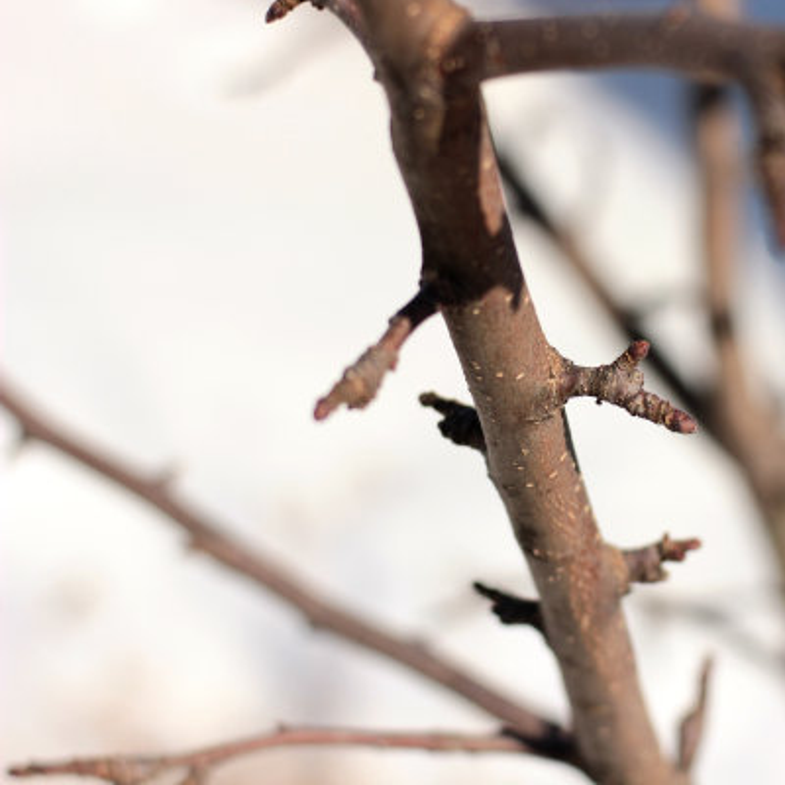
Which of the two, the blurred branch at (656, 558) or the branch fork at (625, 389), is further from the camera? Answer: The blurred branch.
Checking: how far is the spot at (420, 140) from my camera right now? Answer: 32.6cm.
In this picture, how far from the camera is the spot at (401, 91)? Answer: 32.3cm.
